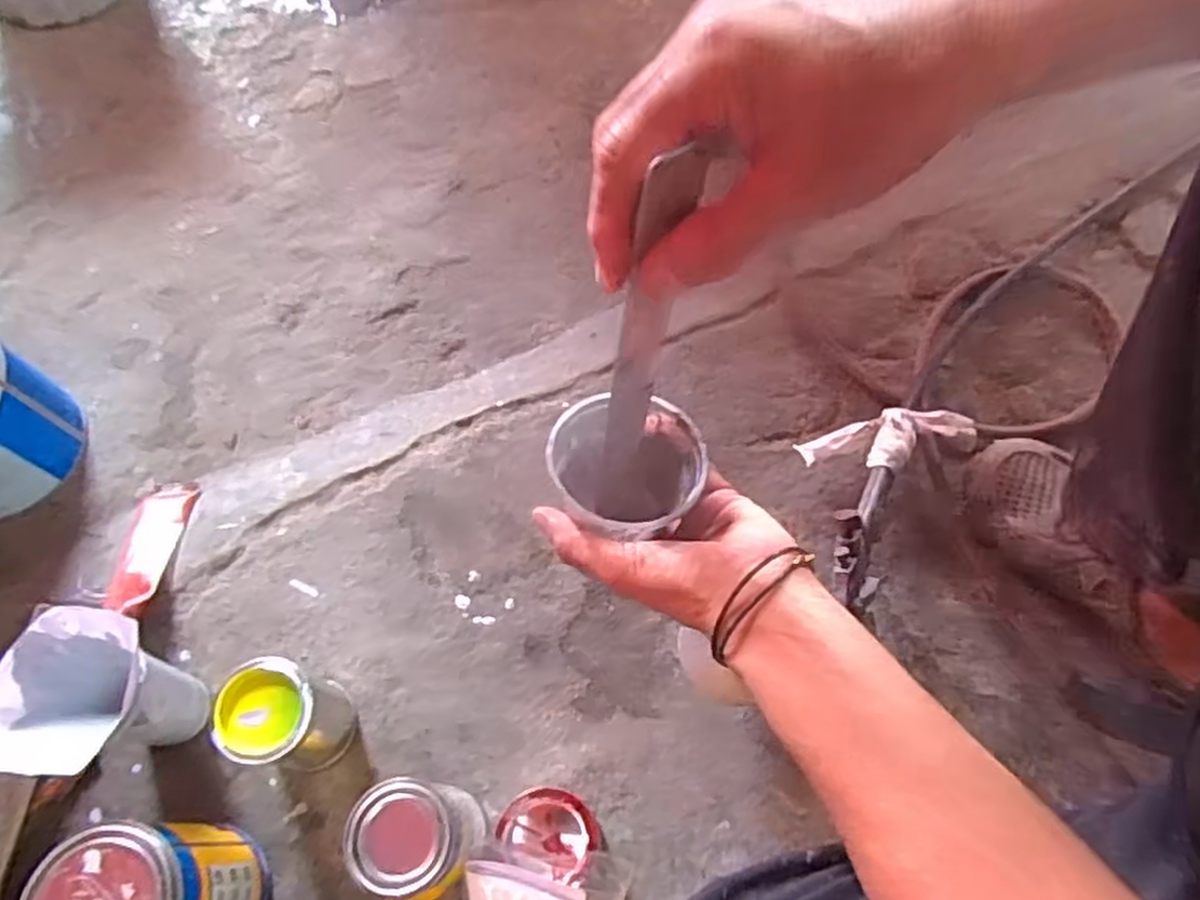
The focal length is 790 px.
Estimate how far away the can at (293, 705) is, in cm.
62.3
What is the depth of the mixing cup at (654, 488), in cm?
46.6
